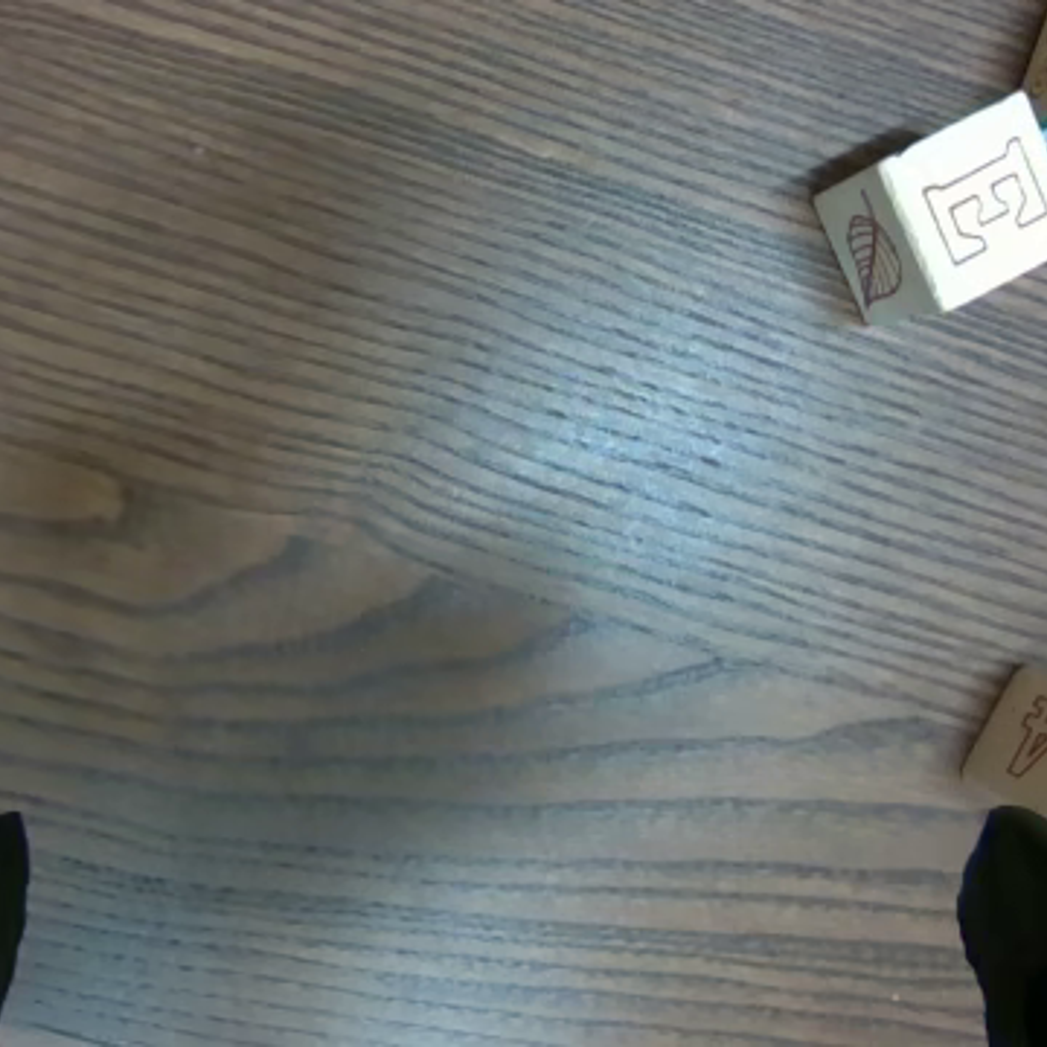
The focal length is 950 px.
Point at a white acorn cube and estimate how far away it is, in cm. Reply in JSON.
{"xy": [949, 219], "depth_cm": 17.2}
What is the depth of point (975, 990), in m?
0.220
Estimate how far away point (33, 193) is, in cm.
18.9
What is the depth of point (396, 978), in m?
0.210
